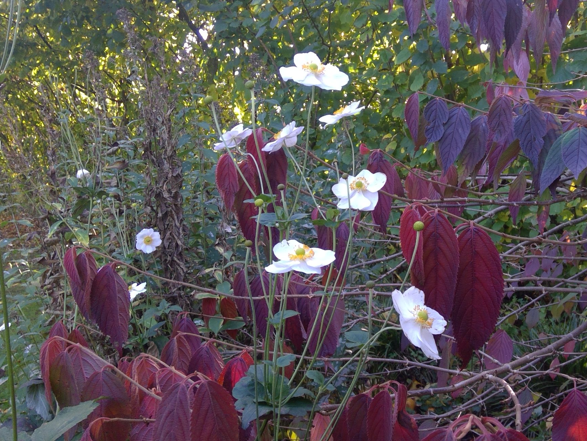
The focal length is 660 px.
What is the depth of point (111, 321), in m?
0.699
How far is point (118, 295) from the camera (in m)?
0.701
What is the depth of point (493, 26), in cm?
68.8
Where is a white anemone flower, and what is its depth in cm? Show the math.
Position in the image: (418, 320)
Edges: (397, 289), (438, 358)
Size in pixels = sqrt((438 - 397)**2 + (358 - 289)**2) = 80 px
Real size ~ 6.5 cm
Distance from the camera = focal length * real size / size in pixels = 660 * 6.5 / 80 = 53.6 cm
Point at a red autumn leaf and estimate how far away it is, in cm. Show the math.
Position in the image: (476, 291)
Edges: (465, 364), (479, 228)
Size in pixels = sqrt((479 - 465)**2 + (364 - 228)**2) = 137 px
Real size ~ 11.0 cm
Distance from the camera = focal length * real size / size in pixels = 660 * 11.0 / 137 = 53.0 cm
